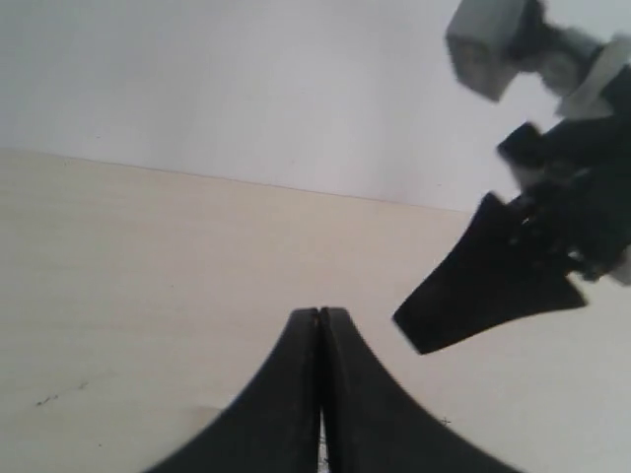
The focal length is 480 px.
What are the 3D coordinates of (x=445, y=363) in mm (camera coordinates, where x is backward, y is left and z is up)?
(-494, -133, -151)

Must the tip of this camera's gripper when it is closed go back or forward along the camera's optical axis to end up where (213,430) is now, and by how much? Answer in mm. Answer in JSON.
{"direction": "back", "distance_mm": 51}

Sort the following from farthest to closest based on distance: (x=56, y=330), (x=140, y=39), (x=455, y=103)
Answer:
(x=455, y=103)
(x=140, y=39)
(x=56, y=330)

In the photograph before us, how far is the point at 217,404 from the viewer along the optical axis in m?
0.380

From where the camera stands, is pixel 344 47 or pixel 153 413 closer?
pixel 153 413

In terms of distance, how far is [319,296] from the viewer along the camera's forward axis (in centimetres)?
52.5

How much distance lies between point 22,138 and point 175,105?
181 mm

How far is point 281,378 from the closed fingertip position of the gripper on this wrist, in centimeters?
3.7

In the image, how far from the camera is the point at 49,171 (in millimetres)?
573

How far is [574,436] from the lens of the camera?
18.17 inches

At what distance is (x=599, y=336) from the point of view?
619 mm

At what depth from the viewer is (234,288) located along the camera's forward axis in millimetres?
497

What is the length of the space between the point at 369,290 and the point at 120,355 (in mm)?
277

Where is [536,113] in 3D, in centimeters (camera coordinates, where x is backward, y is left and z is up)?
(-73.0, -33.3, 15.0)

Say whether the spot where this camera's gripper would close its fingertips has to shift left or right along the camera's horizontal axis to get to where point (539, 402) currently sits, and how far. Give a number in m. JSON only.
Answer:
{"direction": "right", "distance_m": 0.222}

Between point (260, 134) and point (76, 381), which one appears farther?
point (260, 134)

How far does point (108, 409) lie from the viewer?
35.2 cm

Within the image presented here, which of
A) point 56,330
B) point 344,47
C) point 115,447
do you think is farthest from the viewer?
point 344,47

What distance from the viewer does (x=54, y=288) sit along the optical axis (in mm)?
430

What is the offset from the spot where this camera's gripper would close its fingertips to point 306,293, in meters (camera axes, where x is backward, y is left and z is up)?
(-0.403, 0.010, -0.053)

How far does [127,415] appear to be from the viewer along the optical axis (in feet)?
1.156

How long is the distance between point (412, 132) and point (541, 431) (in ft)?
1.337

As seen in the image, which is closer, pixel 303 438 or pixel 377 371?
pixel 303 438

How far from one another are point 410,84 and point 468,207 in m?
0.262

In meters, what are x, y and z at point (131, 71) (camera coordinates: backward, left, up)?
(-0.563, 0.209, 0.165)

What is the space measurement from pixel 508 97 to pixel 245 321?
49.8 cm

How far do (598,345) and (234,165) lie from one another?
1.695ft
